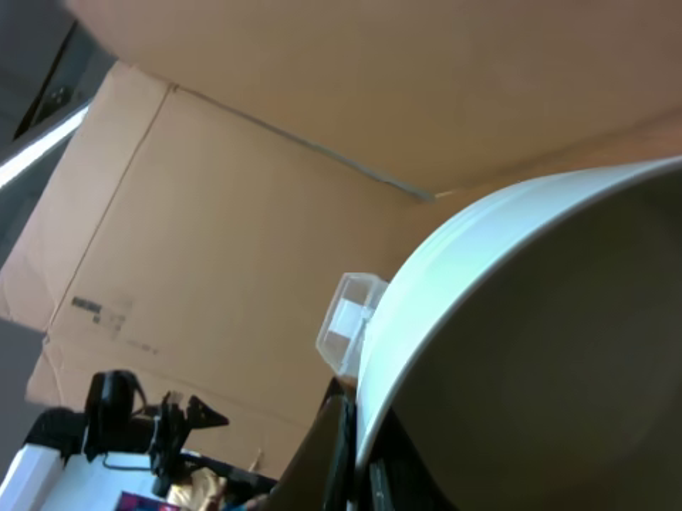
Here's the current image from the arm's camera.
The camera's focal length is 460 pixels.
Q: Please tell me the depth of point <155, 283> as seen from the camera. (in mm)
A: about 1082 millimetres
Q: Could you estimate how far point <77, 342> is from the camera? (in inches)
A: about 41.6 inches
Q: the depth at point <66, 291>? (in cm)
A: about 105.3 centimetres
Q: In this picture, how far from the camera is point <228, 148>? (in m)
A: about 1.110 metres
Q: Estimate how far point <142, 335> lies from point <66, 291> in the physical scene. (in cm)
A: about 19.4 centimetres
